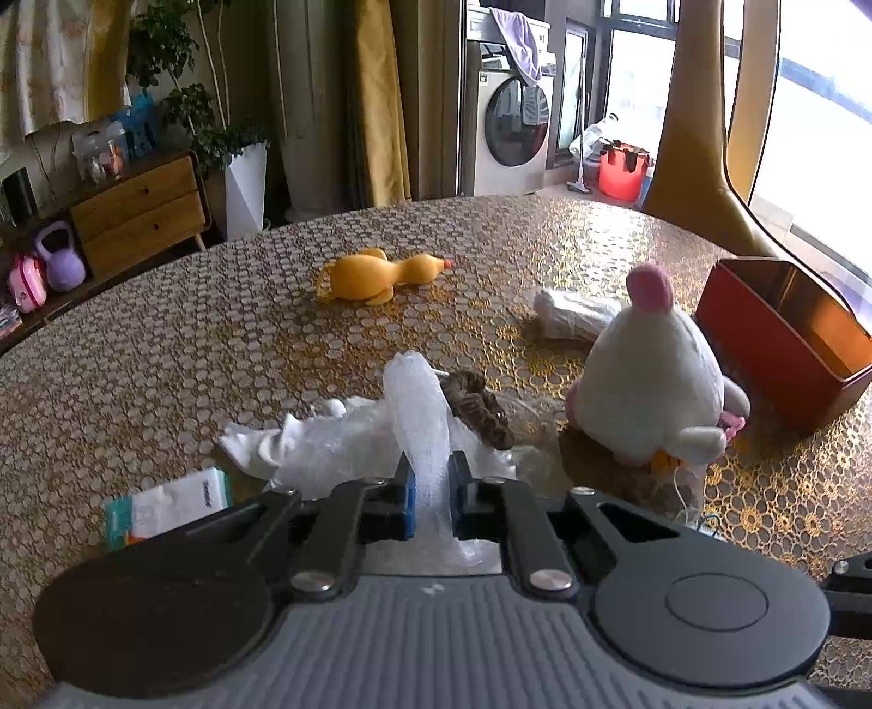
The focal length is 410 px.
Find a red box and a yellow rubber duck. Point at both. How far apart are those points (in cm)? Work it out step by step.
Red box: pixel (758, 338), depth ~ 26.8 cm
Yellow rubber duck: pixel (364, 276), depth ~ 33.9 cm
Gap in the image plane ~ 34.3 cm
Depth gap = 33.9 - 26.8 = 7.1 cm
Straight-line distance = sqrt(gap in the image plane**2 + depth gap**2) = sqrt(34.3**2 + 7.1**2) = 35.0 cm
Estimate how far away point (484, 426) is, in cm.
18.7
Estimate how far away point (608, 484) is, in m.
0.22
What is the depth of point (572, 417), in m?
0.23
